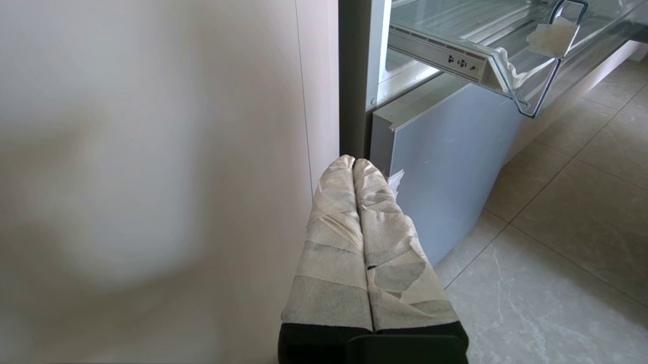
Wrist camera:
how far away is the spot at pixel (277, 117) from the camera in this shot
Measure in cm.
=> 45.2 cm
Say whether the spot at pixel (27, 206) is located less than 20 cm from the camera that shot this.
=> no
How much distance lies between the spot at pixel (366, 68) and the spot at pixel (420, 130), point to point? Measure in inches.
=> 5.5 in
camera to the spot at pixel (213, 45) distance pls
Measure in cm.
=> 34.3 cm
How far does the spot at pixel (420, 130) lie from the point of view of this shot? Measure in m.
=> 0.564 m
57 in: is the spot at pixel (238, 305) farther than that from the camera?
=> no
